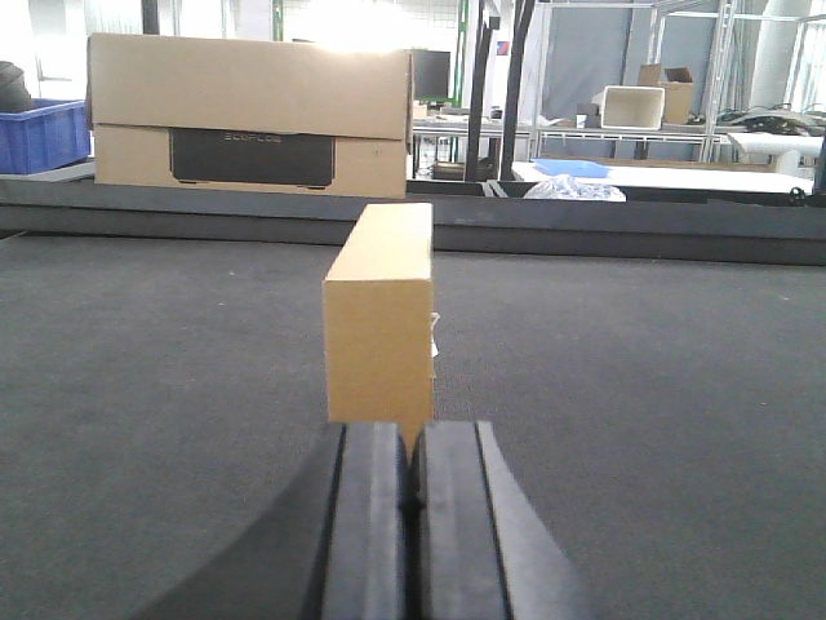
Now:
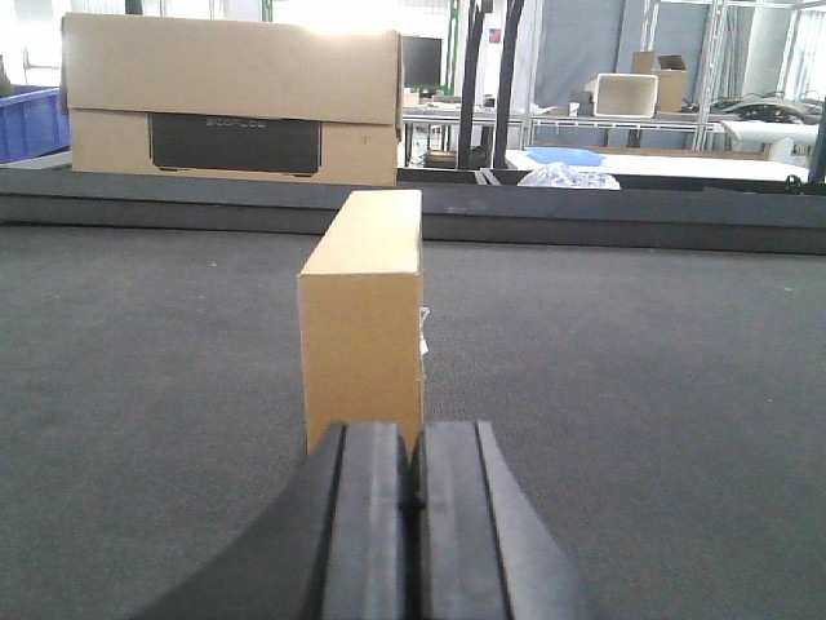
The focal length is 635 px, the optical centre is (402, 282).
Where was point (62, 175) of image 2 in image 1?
[85, 186]
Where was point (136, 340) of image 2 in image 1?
[161, 344]
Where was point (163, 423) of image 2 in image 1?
[190, 420]
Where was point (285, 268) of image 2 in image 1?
[301, 276]
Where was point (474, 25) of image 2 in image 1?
[482, 39]
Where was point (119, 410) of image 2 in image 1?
[149, 408]
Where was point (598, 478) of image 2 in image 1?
[596, 473]
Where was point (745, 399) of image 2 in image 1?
[739, 402]
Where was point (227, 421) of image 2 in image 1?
[250, 419]
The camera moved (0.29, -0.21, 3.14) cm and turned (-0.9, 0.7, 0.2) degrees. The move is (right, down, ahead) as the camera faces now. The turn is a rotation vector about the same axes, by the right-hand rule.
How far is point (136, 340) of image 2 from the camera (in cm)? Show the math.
Same point in image 1: (161, 344)
Lens distortion: small
Without the rotation = (161, 344) rotated by (0.9, -0.7, -0.2) degrees = (153, 335)
Shift in x = 153 − 136 = 17 px
Pixels from centre = 153 − 402 = -249 px
Depth = (focal length × move right − pixels from centre × move ahead) ÷ shift = (635 × 0.29 − (-249) × 3.14) ÷ 17 = (184.15 − (-781.86)) ÷ 17 = 966.01 ÷ 17 = 56.8 cm
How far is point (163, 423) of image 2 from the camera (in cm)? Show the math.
Same point in image 1: (190, 420)
Lens distortion: small
Without the rotation = (190, 420) rotated by (0.9, -0.7, -0.2) degrees = (183, 411)
Shift in x = 183 − 163 = 20 px
Pixels from centre = 183 − 402 = -219 px
Depth = (focal length × move right − pixels from centre × move ahead) ÷ shift = (635 × 0.29 − (-219) × 3.14) ÷ 20 = (184.15 − (-687.66)) ÷ 20 = 871.81 ÷ 20 = 43.6 cm
